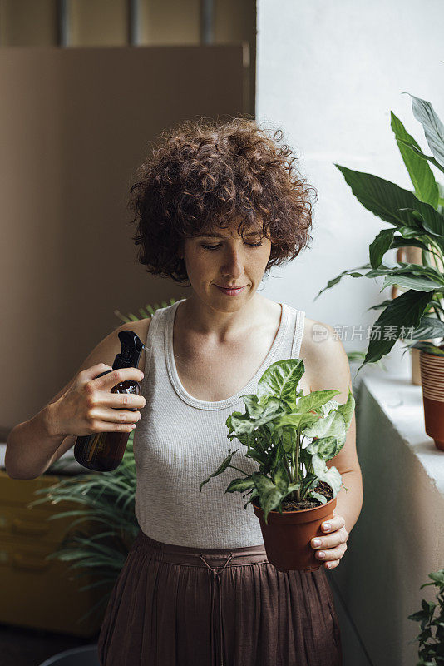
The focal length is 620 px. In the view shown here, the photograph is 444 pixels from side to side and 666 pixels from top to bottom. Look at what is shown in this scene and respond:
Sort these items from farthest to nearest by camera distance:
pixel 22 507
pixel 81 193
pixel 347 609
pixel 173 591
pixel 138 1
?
pixel 138 1 > pixel 81 193 > pixel 22 507 > pixel 347 609 > pixel 173 591

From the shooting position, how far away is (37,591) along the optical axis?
2.50 m

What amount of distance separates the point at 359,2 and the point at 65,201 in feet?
5.43

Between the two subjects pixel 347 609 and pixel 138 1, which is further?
pixel 138 1

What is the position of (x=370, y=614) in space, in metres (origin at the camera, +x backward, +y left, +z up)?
(-1.77, -0.43, -0.81)

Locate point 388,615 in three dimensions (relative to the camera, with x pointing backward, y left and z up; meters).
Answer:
(-1.57, -0.42, -0.72)

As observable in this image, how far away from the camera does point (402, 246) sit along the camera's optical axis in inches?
52.6

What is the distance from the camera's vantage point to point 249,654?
126 centimetres

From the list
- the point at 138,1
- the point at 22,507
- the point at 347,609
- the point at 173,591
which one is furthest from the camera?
the point at 138,1

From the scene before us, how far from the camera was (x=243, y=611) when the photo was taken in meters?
1.26

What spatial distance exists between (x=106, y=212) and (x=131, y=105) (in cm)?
50

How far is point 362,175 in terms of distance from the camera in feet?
4.17

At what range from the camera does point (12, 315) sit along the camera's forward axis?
10.2ft

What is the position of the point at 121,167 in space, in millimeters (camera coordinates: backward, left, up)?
(-2898, 470, 775)

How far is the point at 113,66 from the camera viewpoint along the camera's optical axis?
282cm

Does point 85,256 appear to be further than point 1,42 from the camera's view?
No

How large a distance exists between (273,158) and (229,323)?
1.22ft

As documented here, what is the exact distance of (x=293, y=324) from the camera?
1.40m

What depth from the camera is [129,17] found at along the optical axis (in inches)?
155

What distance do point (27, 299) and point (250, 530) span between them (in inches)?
84.9

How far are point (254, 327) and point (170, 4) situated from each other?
3245mm

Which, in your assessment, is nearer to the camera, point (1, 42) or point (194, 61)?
point (194, 61)

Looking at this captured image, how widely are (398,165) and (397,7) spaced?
0.48 m
